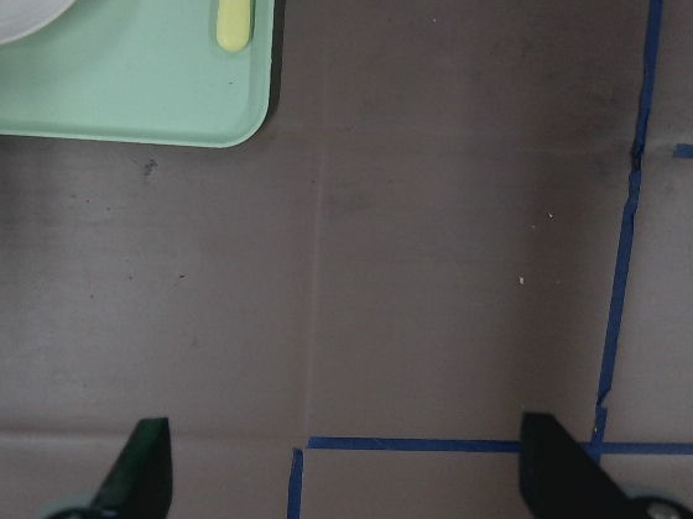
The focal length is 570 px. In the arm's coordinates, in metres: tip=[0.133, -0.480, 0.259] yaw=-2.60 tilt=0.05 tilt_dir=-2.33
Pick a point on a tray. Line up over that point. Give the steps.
Tray: pixel (130, 68)
Spot straight below the gripper: (302, 271)
Gap right in the image ~ -0.114 m
Gap up in the image ~ 0.144 m
Image right, in the arm's axes = (cos(yaw), sin(yaw)) = (cos(-2.60), sin(-2.60)) = (-0.857, -0.516)
Image up, in the arm's axes = (-sin(yaw), cos(yaw)) = (0.516, -0.857)
Move = gap right * image right + gap up * image up = -0.114 * (-0.857, -0.516) + 0.144 * (0.516, -0.857) = (0.172, -0.065) m
Target = tip + move = (0.133, -0.480) + (0.172, -0.065) = (0.305, -0.545) m
Distance to move = sqrt(0.172**2 + (-0.065)**2) = 0.184 m
Already lined up (within 0.02 m)? 0.184 >= 0.02, so no
